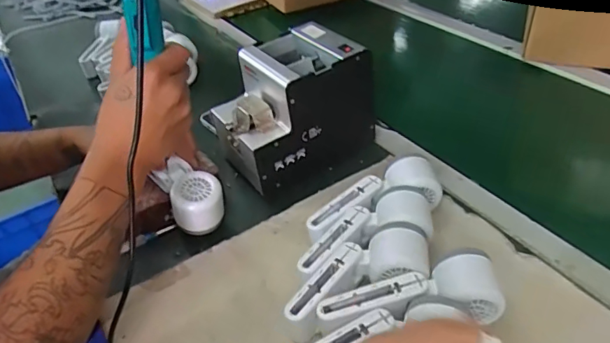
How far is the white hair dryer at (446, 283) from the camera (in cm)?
45.9
